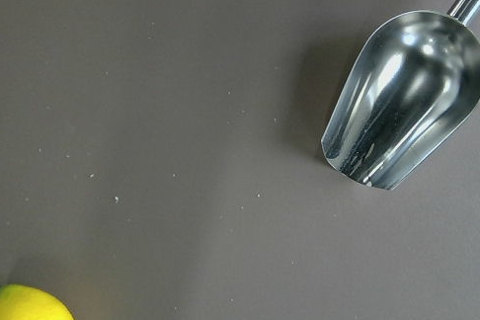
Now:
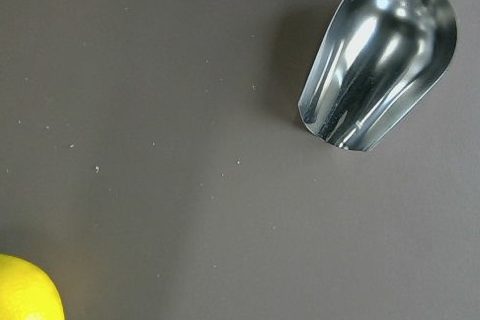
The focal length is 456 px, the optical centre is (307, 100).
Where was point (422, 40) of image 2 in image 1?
[448, 78]
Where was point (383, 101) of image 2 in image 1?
[408, 138]
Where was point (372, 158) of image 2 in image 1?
[395, 195]
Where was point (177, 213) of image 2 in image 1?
[195, 246]
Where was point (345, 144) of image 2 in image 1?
[368, 180]
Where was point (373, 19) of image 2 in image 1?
[399, 54]
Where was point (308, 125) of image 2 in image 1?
[330, 160]
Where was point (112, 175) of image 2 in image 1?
[131, 205]
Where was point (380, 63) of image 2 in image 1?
[405, 99]
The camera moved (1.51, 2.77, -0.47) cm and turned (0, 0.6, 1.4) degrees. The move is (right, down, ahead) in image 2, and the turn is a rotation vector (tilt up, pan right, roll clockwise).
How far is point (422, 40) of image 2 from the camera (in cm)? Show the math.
Same point in image 1: (448, 78)
Lens distortion: small
Without the rotation = (448, 78) rotated by (0, -0.6, -1.4) degrees = (442, 75)
Parallax in y = 75 - 40 = 35 px
Pixels from centre = 75 - 100 = -25 px
Depth = (focal length · move down - pixels from centre · move ahead) / parallax = (456 · 2.77 - (-25) · (-0.47)) / 35 = (1263.12 - 11.75) / 35 = 1251.37 / 35 = 35.8 cm
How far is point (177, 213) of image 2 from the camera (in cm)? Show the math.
Same point in image 1: (195, 246)
Lens distortion: small
Without the rotation = (195, 246) rotated by (0, -0.6, -1.4) degrees = (194, 249)
Parallax in y = 249 - 213 = 36 px
Pixels from centre = 249 - 100 = 149 px
Depth = (focal length · move down - pixels from centre · move ahead) / parallax = (456 · 2.77 - 149 · (-0.47)) / 36 = (1263.12 - (-70.03)) / 36 = 1333.15 / 36 = 37.0 cm
